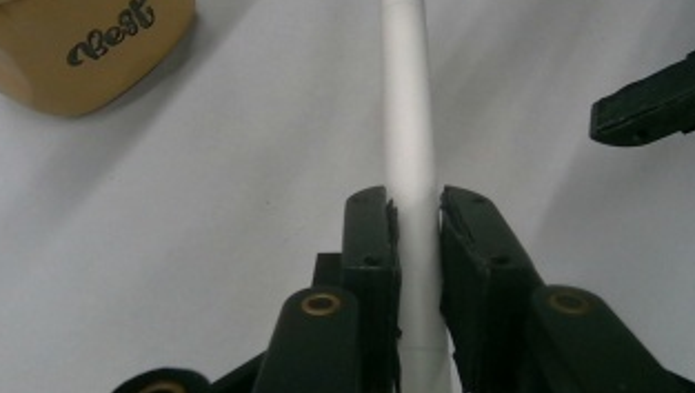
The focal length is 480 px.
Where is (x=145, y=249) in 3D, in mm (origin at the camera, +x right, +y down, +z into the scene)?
(-73, 19, 176)

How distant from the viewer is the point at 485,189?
18.0 cm

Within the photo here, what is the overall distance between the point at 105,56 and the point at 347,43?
0.090 m

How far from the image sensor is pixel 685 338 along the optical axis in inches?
6.45

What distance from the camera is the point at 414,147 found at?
0.094 metres

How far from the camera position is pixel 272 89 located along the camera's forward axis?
19.2 cm

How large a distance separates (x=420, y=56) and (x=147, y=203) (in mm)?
122

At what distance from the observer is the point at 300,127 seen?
0.616ft

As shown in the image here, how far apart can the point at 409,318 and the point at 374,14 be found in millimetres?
153

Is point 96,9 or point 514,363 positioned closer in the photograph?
point 514,363

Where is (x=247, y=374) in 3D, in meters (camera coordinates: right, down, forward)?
(-0.014, 0.024, 0.066)

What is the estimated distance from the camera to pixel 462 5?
20.2 centimetres

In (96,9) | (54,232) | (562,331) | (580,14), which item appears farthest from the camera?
(580,14)

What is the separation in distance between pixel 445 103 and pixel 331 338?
0.145m

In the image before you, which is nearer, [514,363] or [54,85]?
[514,363]

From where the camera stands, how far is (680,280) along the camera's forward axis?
0.169 metres

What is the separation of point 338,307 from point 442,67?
148 mm

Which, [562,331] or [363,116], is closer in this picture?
[562,331]

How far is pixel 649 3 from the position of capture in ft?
0.660

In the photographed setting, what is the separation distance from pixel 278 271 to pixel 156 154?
0.217 feet

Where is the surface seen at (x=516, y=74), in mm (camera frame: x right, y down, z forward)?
(69, -50, 193)

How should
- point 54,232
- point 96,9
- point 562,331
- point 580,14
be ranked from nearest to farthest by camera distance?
point 562,331
point 96,9
point 54,232
point 580,14

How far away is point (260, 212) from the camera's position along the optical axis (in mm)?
179
